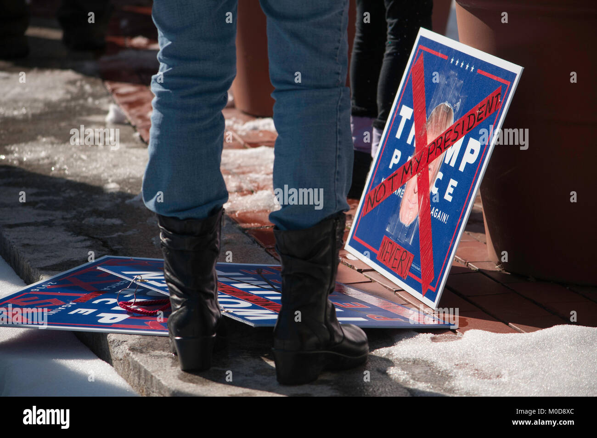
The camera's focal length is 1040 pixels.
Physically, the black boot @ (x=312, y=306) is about 1.0 feet in length.
